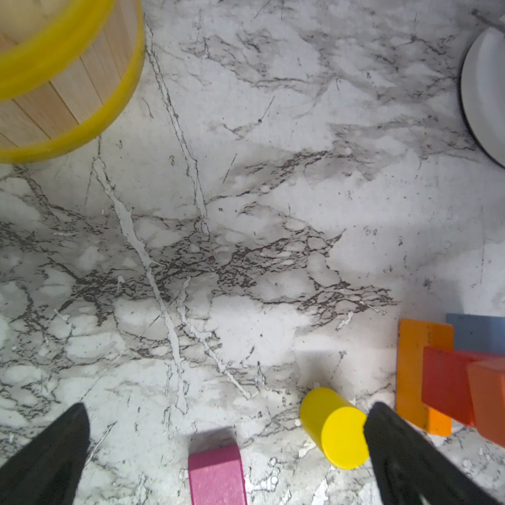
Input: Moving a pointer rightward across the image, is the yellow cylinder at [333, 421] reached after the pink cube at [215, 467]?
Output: Yes
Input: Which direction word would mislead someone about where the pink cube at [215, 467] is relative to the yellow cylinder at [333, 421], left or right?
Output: Right
